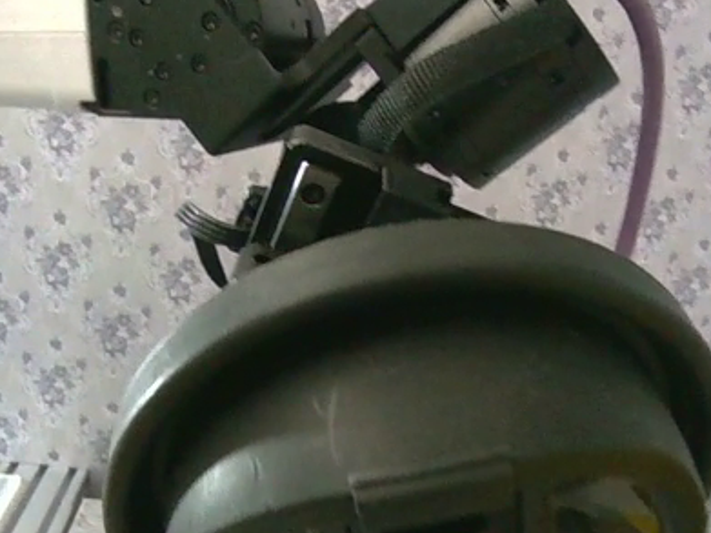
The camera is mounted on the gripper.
Work out how far the black lid @ [415, 468] is from the camera's viewpoint. -> around 0.069m
Could you estimate how much farther point [388, 208] is from the camera than point [155, 417]? -> around 0.082m
Now find how far the black lid @ [415, 468] is from point [66, 55]. -> around 0.231m
Verify: point [291, 424] has smaller depth from the camera than point [66, 55]. Write 1 for yes and 0 for no. -> 1
Tell me the distance from the camera to point [206, 184]. -> around 0.669m
How far away does point [613, 230] sit from the point where this was shot? -> around 0.719m
Say the depth of point [380, 248]. -> around 0.080m
Distance between point [291, 424] and point [155, 417] please -> around 0.017m
